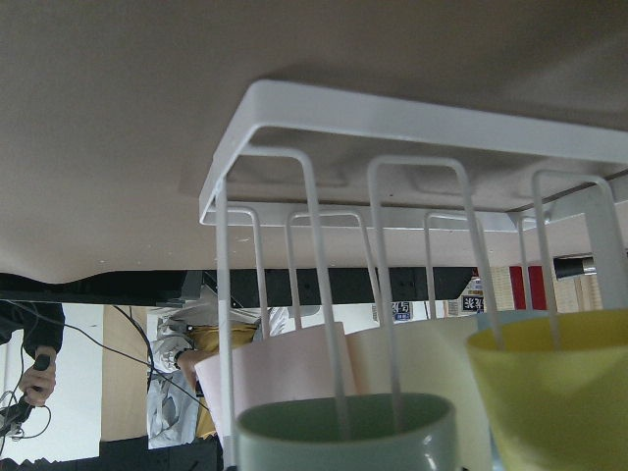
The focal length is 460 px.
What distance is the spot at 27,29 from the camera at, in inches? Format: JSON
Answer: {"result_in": 4.1}
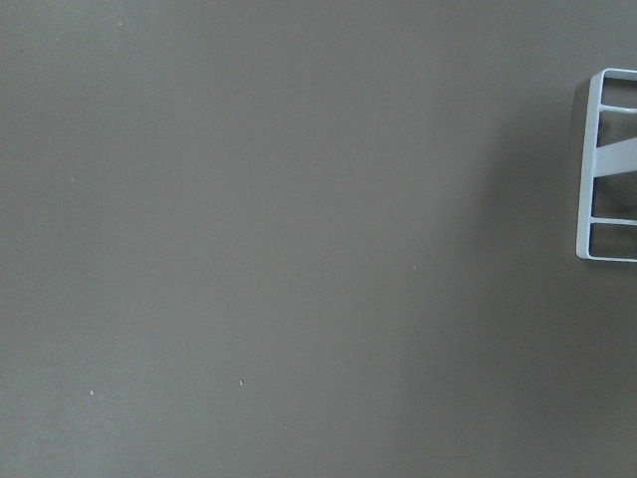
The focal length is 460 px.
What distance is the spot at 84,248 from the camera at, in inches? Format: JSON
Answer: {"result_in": 10.9}
